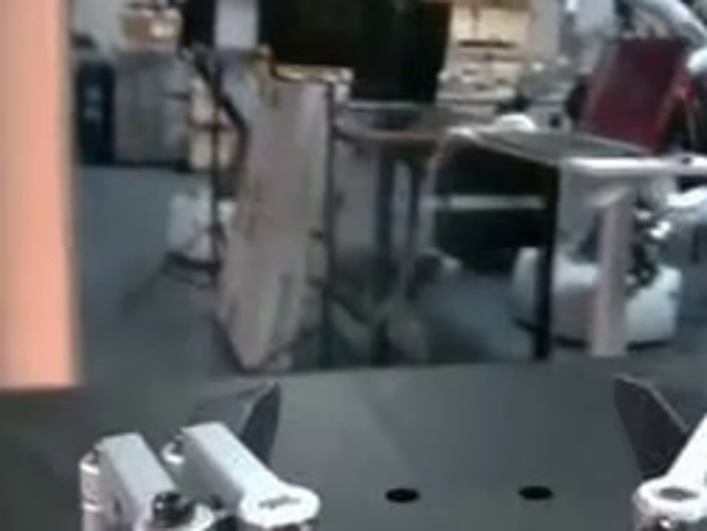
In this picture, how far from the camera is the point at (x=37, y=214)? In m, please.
1.553
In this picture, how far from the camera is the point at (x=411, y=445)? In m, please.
0.559
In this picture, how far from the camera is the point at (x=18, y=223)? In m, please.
1.636
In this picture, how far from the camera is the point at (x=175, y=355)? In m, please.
2.955
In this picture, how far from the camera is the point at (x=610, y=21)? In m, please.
2.899
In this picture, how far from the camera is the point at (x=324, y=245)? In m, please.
2.388
